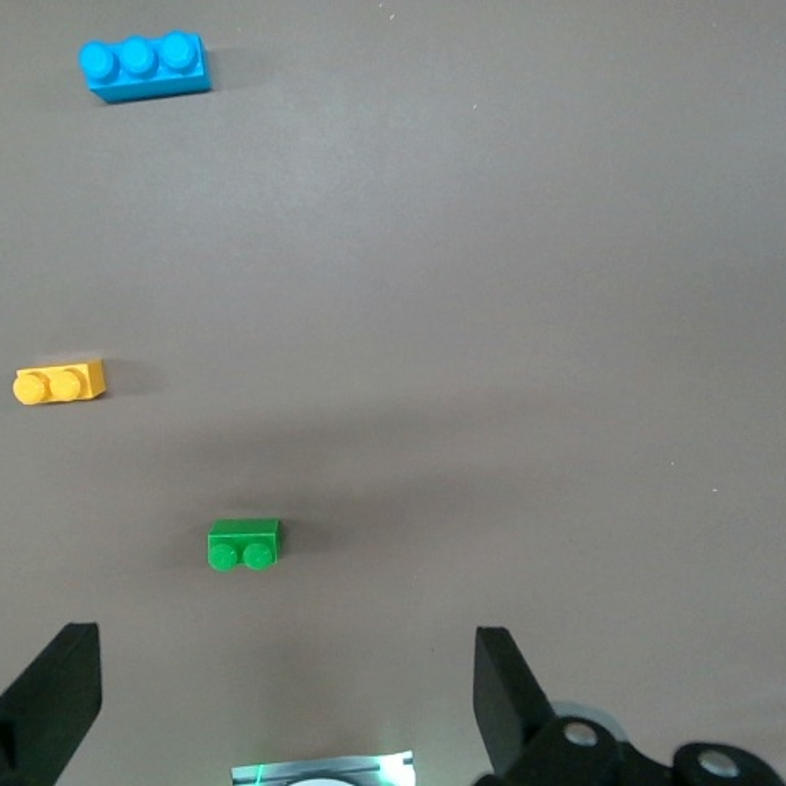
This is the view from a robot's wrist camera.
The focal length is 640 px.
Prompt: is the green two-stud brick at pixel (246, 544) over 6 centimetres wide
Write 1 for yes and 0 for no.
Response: 0

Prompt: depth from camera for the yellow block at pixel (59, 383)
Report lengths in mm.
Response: 535 millimetres

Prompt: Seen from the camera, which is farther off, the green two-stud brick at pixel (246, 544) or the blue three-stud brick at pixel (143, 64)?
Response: The green two-stud brick

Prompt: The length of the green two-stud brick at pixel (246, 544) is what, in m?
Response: 0.066 metres

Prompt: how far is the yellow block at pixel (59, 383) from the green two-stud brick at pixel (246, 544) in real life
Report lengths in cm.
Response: 21.4 centimetres

